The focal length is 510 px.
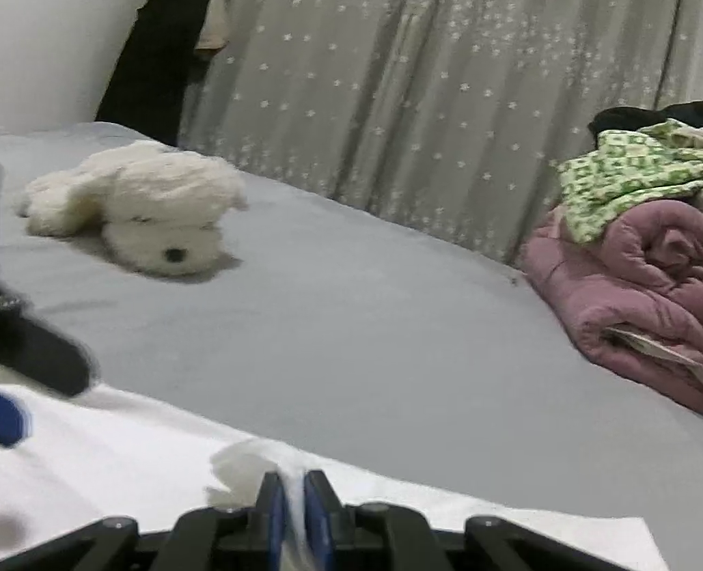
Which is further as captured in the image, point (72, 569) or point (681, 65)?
point (681, 65)

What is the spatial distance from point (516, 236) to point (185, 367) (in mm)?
2251

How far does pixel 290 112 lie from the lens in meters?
2.408

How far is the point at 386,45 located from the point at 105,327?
7.614 ft

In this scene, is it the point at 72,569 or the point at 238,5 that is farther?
the point at 238,5

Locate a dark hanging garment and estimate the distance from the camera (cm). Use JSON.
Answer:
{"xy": [166, 33], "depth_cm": 220.4}

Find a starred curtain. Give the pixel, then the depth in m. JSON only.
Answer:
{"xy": [425, 67], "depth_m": 2.253}

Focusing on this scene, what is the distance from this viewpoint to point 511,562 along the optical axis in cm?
6.9

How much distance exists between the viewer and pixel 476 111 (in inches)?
89.67

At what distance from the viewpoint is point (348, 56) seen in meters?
2.308

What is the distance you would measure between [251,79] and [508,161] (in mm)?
1317

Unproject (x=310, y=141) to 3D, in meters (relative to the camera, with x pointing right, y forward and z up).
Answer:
(-0.188, 2.421, 0.711)

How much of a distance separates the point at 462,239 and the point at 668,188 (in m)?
1.660

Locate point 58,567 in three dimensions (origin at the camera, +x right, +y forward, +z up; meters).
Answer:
(-0.047, 0.062, -0.044)

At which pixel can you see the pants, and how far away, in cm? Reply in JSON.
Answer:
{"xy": [84, 463], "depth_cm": 18.6}

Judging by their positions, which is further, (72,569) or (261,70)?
(261,70)

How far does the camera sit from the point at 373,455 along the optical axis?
0.287 metres

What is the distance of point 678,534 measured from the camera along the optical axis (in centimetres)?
30.2

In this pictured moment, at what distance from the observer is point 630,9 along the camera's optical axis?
1.998m

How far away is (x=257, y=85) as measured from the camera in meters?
2.411
